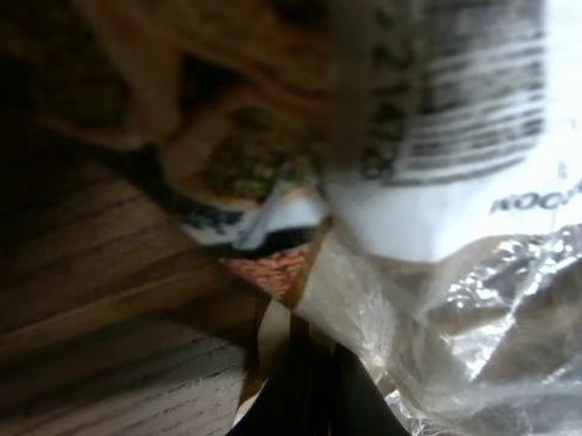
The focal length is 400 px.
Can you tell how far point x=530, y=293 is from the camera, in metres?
0.083 m
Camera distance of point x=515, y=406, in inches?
4.2 in
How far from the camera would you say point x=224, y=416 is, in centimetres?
9.5 cm
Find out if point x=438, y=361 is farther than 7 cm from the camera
yes
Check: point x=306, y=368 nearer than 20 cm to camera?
yes
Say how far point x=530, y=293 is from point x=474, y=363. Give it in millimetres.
22 mm
